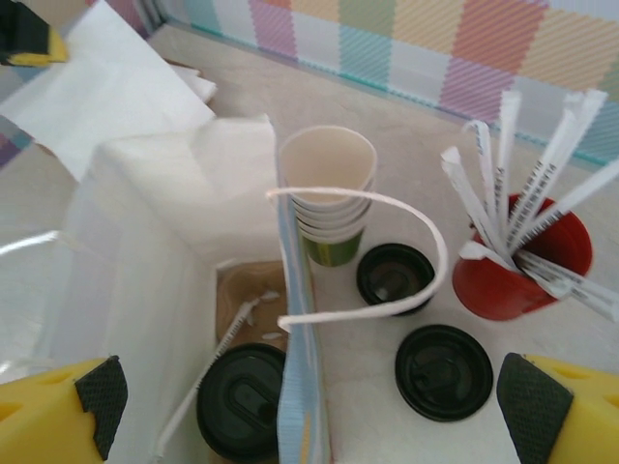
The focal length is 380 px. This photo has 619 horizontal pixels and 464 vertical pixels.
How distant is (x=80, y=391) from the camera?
3.05 inches

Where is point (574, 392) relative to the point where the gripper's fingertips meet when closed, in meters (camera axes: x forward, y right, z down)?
(-0.024, 0.048, -0.006)

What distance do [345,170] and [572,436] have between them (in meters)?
0.313

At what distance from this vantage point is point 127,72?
0.521 m

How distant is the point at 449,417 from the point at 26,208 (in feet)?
2.061

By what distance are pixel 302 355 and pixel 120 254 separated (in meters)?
0.156

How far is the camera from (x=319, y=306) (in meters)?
0.450

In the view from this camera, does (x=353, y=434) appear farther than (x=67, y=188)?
No

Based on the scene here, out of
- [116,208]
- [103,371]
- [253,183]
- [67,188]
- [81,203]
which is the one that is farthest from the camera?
[67,188]

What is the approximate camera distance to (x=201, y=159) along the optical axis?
0.857 feet

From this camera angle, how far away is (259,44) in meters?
0.702

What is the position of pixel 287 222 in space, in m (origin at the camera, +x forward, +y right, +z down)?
(0.223, -0.010, -0.006)

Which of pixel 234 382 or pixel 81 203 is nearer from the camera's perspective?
pixel 81 203

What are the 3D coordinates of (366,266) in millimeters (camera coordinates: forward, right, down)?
(446, 71, 39)

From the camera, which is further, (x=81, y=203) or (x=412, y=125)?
(x=412, y=125)

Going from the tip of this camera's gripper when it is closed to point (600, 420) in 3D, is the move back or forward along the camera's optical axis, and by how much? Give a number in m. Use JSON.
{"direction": "back", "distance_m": 0.030}

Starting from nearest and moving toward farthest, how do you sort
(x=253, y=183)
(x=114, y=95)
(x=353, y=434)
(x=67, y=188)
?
(x=253, y=183)
(x=353, y=434)
(x=114, y=95)
(x=67, y=188)

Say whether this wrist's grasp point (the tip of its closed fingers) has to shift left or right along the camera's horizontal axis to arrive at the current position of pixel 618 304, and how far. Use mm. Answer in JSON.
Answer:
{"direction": "right", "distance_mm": 195}

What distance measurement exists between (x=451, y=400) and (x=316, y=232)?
0.205 meters

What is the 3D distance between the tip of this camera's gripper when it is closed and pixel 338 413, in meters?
0.340

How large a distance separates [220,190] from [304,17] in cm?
43.9

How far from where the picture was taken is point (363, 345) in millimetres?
424

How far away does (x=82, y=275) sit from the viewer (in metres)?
0.224

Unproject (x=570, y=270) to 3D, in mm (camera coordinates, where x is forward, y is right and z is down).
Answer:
(347, 245, 34)

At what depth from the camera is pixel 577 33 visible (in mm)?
414

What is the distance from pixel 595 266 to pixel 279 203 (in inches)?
16.76

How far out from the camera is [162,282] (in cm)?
31.8
